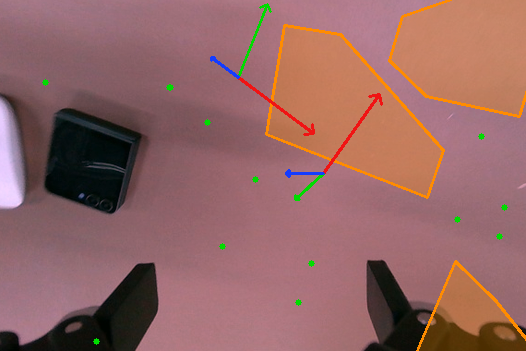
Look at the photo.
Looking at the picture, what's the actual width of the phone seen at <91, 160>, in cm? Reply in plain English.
Just about 7.3 cm.

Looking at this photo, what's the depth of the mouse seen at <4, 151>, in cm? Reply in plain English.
Maybe 31.7 cm.

